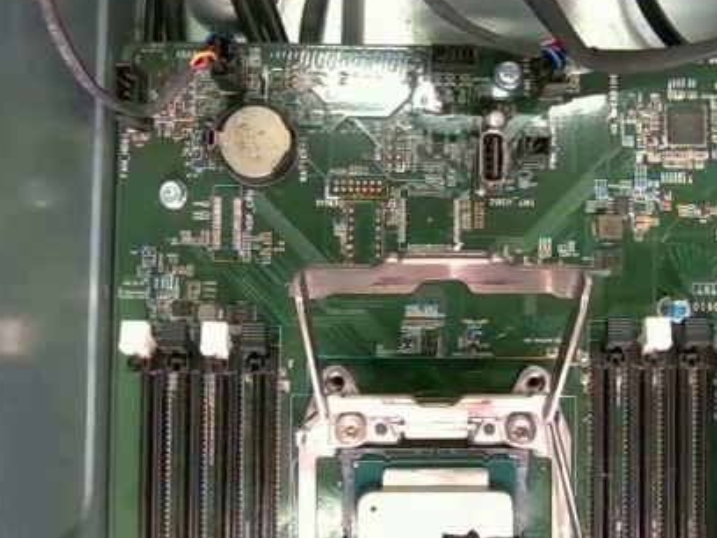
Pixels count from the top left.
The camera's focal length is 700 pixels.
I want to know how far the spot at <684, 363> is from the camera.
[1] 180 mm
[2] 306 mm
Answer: [1]
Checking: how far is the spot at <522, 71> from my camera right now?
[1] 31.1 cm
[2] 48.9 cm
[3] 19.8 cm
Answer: [3]
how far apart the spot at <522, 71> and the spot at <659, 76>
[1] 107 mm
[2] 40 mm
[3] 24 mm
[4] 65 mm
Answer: [2]
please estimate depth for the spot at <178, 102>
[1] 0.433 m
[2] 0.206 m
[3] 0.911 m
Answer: [2]
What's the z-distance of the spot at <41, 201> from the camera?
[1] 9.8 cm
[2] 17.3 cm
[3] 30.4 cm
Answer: [2]
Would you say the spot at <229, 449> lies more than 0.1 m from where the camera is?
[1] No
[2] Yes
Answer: [2]
